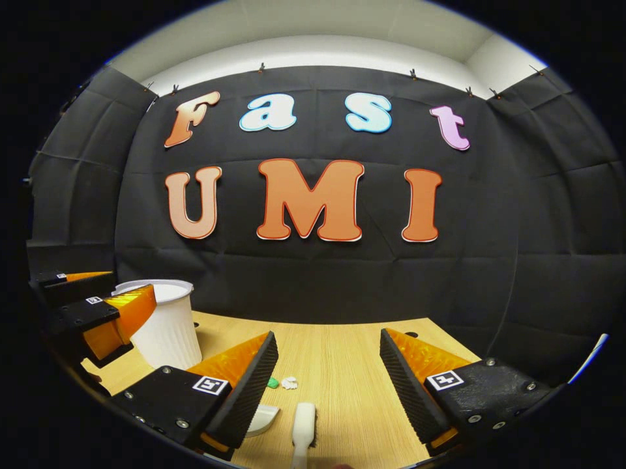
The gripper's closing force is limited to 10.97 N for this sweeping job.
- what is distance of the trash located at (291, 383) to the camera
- around 0.359m
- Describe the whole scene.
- A fisheye view shows a pale wood surface in front of black cloth hung on the walls, with large colourful letters reading "Fast UMI". A white bin stands on the left near another orange and black gripper, and small green and white bits lie near a white pan-like object and a white-handled tool. The camera's own gripper jaws, black and orange, reach in from the bottom.
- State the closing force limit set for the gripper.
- The closing force limit is 10.97 N.
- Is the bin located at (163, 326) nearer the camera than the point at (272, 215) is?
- yes
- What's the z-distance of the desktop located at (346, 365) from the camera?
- around 0.446m
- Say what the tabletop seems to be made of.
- It seems to be made of pale wood or a wood-look laminate.
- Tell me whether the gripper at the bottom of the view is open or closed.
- The gripper is open, with a wide gap between its two jaws.
